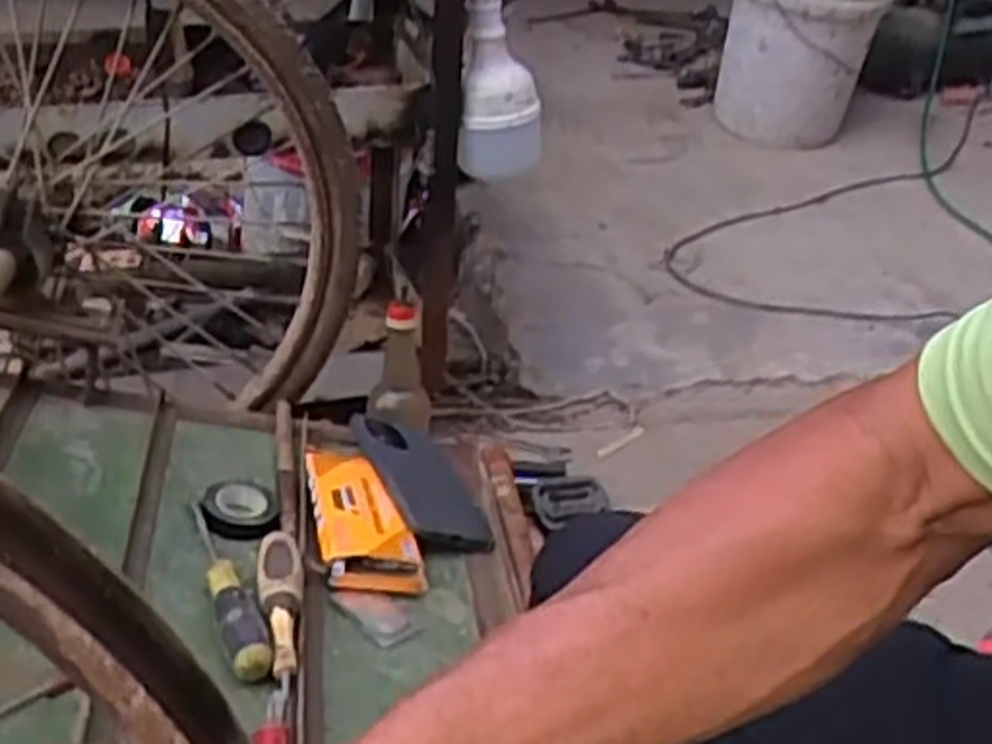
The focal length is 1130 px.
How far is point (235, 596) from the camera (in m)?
0.768
